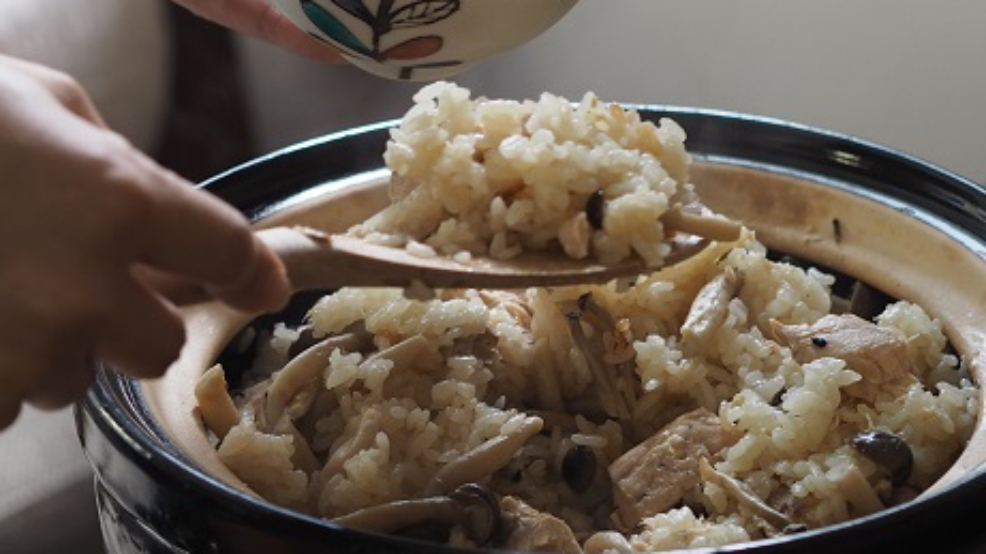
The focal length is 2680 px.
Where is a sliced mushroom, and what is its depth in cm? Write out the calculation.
Position in the image: (435, 512)
Endpoints: (336, 518), (499, 512)
Size in the image = √((499 − 336)² + (518 − 512)²) = 163 px
Physical size ≈ 4.2 cm
Distance from the camera = focal length × physical size ÷ size in the image = 2680 × 4.2 ÷ 163 = 69.1 cm
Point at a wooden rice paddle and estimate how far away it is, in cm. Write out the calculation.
Position in the image: (480, 270)
Endpoints: (287, 266), (736, 236)
Size in the image = √((736 − 287)² + (266 − 236)²) = 450 px
Physical size ≈ 11.5 cm
Distance from the camera = focal length × physical size ÷ size in the image = 2680 × 11.5 ÷ 450 = 68.5 cm
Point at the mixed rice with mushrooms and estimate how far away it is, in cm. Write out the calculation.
Position in the image: (584, 366)
Endpoints: (212, 373), (976, 392)
Size in the image = √((976 − 212)² + (392 − 373)²) = 764 px
Physical size ≈ 20.4 cm
Distance from the camera = focal length × physical size ÷ size in the image = 2680 × 20.4 ÷ 764 = 71.6 cm
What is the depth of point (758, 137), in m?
0.773
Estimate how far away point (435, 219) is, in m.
0.718
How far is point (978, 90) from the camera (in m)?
1.078
